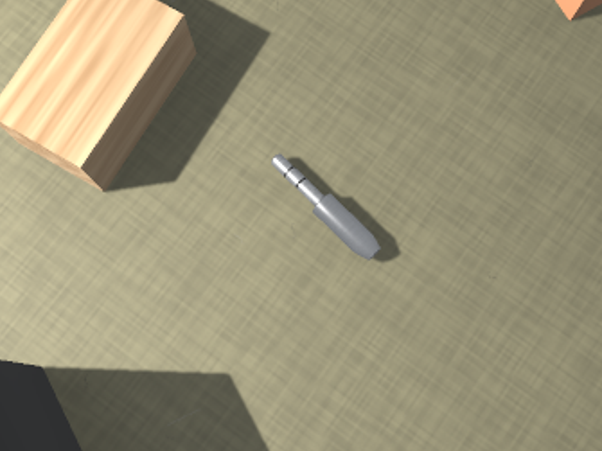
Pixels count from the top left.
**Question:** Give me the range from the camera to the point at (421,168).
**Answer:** 32.4 cm

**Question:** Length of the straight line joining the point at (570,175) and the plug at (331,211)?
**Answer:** 11.3 cm

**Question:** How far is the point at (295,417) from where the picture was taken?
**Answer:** 29.6 cm

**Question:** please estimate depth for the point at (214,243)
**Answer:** 31.7 cm

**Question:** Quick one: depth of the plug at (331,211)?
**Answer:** 30.8 cm

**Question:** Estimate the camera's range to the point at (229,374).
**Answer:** 30.1 cm

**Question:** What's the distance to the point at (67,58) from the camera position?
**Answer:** 30.5 cm

